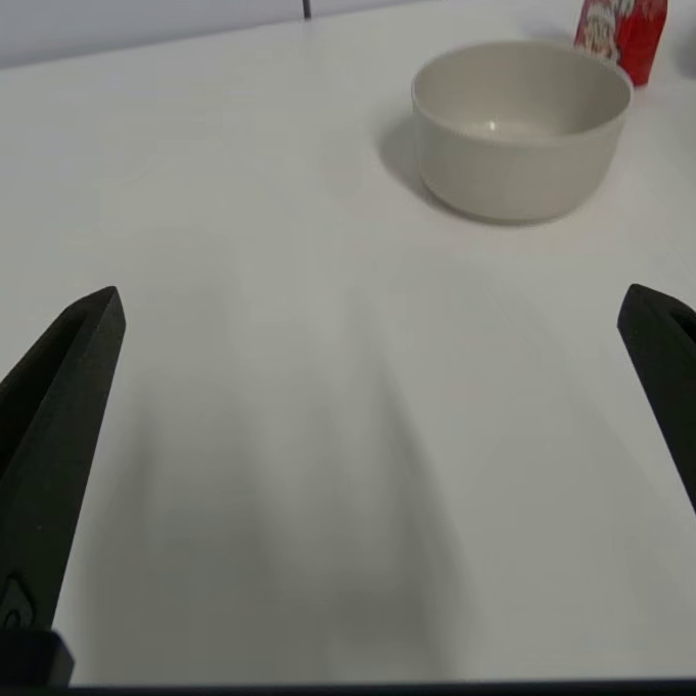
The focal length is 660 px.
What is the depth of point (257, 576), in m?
0.232
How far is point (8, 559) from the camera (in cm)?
7.4
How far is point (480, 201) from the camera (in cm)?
34.9
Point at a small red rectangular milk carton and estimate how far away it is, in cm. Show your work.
Location: (622, 17)
Endpoints: (584, 4), (664, 25)
Apparent span = √((664 - 584)² + (25 - 4)²) = 83 px
Physical span ≈ 5.3 cm
Depth = focal length · physical span / apparent span = 660 · 5.3 / 83 = 42.1 cm
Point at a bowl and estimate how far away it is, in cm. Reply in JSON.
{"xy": [518, 101], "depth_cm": 40.3}
